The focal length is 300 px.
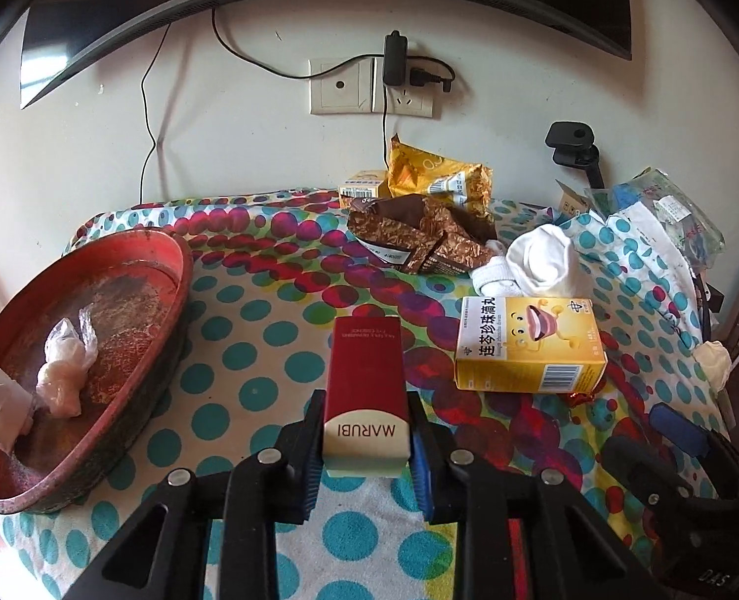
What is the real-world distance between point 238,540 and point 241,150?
46.3 cm

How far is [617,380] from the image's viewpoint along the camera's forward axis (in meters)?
0.16

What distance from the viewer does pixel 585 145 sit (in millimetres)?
304

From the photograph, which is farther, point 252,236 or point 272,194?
point 272,194

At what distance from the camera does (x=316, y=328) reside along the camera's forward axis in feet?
0.68

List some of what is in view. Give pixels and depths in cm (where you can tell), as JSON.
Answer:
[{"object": "red tray", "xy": [74, 323]}, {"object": "red MARUBI box", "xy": [365, 372], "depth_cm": 10.7}, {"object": "rolled white sock", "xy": [538, 259], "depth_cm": 17.5}]

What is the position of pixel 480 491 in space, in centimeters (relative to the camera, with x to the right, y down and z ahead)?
(2.8, 4.7, 6.0)

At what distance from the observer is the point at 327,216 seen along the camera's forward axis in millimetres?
311

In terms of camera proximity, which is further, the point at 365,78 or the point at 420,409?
the point at 365,78

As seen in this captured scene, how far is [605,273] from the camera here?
0.938 ft

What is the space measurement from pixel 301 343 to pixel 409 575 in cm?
15.1

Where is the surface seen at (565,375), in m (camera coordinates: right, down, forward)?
(0.105, 0.039, 0.134)

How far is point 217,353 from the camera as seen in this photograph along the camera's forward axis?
18.3cm

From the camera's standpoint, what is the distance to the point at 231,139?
0.37 metres

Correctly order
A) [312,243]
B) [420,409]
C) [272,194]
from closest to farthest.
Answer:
[420,409] < [312,243] < [272,194]

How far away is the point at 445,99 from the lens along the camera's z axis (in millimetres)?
353

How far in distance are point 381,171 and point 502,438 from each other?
0.36 m

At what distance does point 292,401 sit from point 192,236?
26.9 cm
